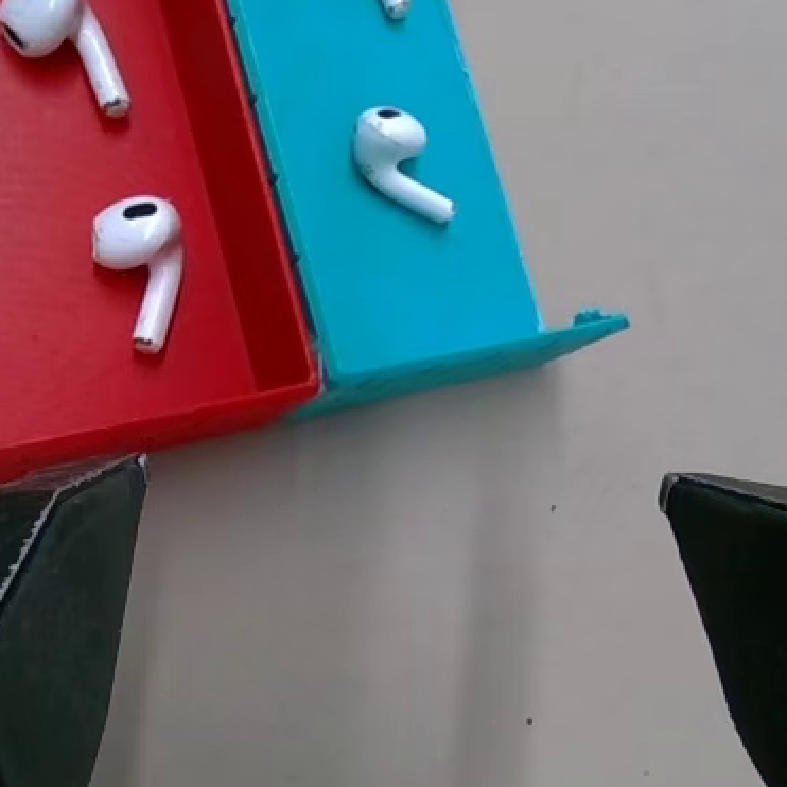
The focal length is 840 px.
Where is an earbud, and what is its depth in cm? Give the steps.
Position in the image: (391, 138)
Endpoints: (376, 109), (416, 212)
Span in pixels = sqrt((416 - 376)**2 + (212 - 109)**2) = 110 px
True span ~ 2.3 cm
Depth = focal length * true span / span in pixels = 840 * 2.3 / 110 = 17.6 cm
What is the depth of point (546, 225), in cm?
20.7
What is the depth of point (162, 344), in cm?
16.1
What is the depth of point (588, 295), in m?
0.208
